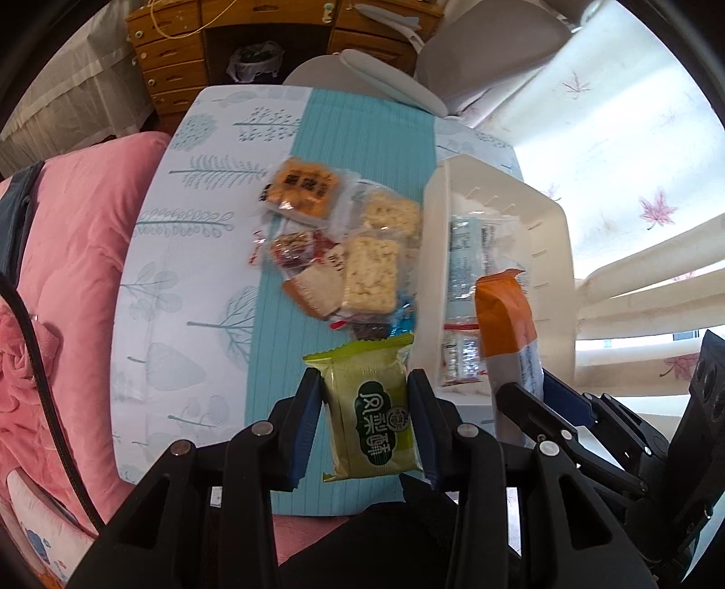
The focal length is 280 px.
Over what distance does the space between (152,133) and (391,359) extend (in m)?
0.744

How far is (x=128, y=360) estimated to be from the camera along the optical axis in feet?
0.856

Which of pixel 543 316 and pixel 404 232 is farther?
pixel 543 316

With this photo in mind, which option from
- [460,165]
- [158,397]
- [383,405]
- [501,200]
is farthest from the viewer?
[501,200]

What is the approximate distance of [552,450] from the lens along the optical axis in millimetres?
61

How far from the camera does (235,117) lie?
34.4 centimetres

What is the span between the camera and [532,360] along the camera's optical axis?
0.141 metres

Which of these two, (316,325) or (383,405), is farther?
(316,325)

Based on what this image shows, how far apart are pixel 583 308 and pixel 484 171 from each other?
256 mm

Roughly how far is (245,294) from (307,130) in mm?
271

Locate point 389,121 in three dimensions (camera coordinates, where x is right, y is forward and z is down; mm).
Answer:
(50, 406, -323)

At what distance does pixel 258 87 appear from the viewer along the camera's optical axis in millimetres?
361

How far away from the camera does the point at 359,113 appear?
39.5 centimetres

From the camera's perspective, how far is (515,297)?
0.136 m

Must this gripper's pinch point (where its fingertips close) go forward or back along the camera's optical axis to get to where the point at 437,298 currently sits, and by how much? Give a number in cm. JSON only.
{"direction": "forward", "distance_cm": 15.4}

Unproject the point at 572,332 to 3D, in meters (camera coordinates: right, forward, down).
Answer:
(0.312, 0.323, 0.037)

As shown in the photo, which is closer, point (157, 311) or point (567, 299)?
point (157, 311)

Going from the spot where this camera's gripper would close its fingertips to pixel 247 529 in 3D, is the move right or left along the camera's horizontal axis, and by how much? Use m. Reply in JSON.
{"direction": "left", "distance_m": 0.024}

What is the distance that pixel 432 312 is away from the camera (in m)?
0.290

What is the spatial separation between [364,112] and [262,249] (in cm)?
30.5

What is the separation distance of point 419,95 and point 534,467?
55.5 cm

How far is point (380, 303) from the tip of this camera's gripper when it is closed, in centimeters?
17.2

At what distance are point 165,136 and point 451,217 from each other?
0.681 meters

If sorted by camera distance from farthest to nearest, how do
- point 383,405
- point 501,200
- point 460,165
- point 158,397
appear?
point 501,200 → point 460,165 → point 158,397 → point 383,405

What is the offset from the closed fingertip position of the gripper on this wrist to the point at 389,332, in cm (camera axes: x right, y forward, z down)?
(3.3, 19.0, -0.6)

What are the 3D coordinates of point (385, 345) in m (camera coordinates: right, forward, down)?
(0.011, 0.120, 0.017)

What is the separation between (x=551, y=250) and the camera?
15.21 inches
